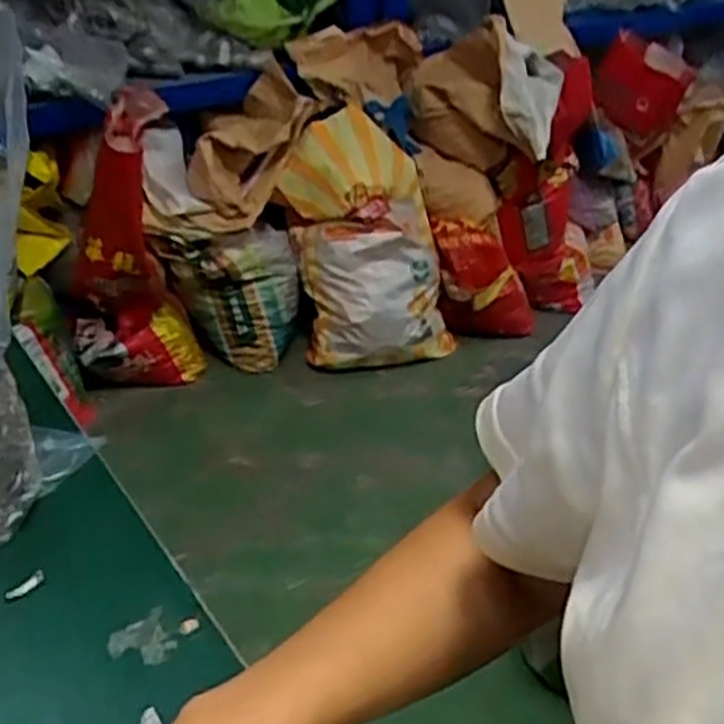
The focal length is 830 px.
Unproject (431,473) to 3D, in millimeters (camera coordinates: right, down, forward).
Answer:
(135, 217, 1614)

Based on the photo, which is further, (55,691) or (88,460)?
(88,460)

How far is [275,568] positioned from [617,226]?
143.6 cm

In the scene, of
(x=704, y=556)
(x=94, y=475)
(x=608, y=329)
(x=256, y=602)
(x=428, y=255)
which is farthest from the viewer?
(x=428, y=255)

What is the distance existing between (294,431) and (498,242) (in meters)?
0.697

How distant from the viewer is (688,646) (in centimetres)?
23.4

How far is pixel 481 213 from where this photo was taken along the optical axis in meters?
1.978

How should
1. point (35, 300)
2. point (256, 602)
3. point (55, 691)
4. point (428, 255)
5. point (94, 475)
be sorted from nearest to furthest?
point (55, 691)
point (94, 475)
point (256, 602)
point (35, 300)
point (428, 255)

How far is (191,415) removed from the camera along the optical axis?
179.2 centimetres

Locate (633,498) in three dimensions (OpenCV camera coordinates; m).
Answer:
(0.087, 0.044, 0.266)

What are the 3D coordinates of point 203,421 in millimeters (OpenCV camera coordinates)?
(-342, 130, 1788)

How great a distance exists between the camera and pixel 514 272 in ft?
6.498

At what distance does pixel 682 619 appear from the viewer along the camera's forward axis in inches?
9.28

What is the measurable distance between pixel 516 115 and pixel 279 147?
1.712 ft

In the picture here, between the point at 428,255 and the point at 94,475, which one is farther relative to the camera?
the point at 428,255

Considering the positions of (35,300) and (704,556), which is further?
(35,300)

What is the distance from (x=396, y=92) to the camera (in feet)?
6.460

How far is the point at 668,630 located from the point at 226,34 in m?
1.816

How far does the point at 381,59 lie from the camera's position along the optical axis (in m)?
1.956

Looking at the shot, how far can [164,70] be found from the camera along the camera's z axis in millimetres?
1860

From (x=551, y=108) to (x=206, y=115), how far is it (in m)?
0.816

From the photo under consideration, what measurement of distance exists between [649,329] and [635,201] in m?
2.265

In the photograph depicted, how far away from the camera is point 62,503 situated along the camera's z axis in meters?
0.508
